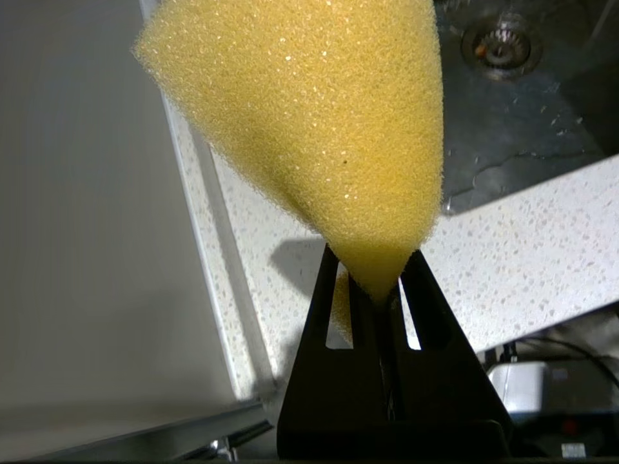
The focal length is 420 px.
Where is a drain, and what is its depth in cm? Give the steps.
Location: (501, 42)
Opposite edges: (464, 58), (538, 37)
Span in pixels = √((538 - 464)² + (58 - 37)²) = 77 px
Actual span ≈ 11.3 cm
Distance from the camera = focal length × actual span / span in pixels = 420 × 11.3 / 77 = 61.6 cm
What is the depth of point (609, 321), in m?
1.051
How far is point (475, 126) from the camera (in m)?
0.603
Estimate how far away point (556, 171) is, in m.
0.555
